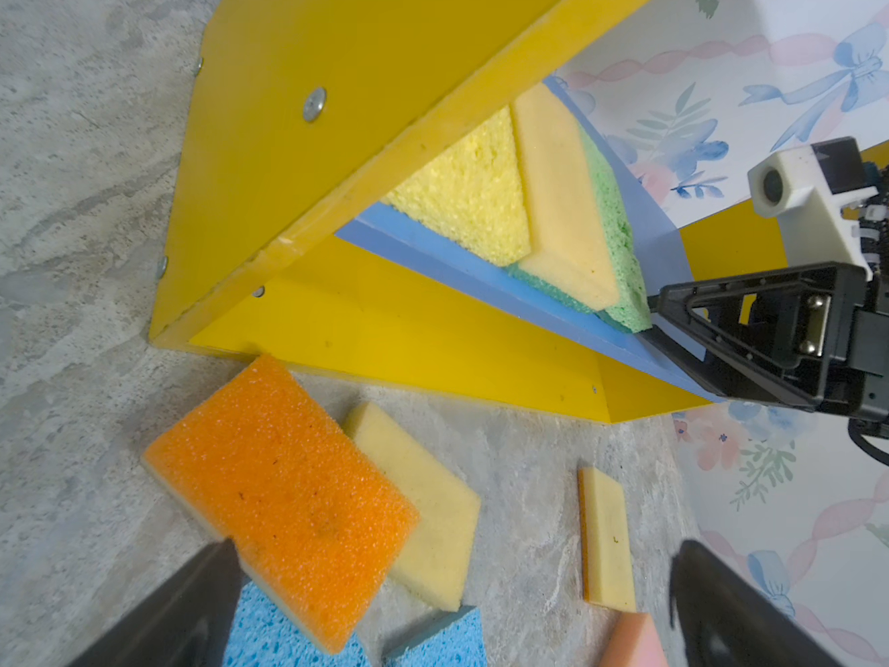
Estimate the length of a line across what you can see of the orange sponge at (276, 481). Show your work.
Actual span ≈ 11.5 cm
Opposite edges: (203, 403), (377, 589)
Span in pixels = √((377 - 203)² + (589 - 403)²) = 255 px
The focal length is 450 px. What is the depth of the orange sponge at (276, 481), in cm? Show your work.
Depth = focal length × actual span / span in pixels = 450 × 11.5 / 255 = 20.3 cm
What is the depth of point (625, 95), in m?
0.609
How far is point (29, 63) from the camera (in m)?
0.211
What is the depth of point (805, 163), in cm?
25.3
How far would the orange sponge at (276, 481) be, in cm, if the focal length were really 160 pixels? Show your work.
Depth = focal length × actual span / span in pixels = 160 × 11.5 / 255 = 7.2 cm
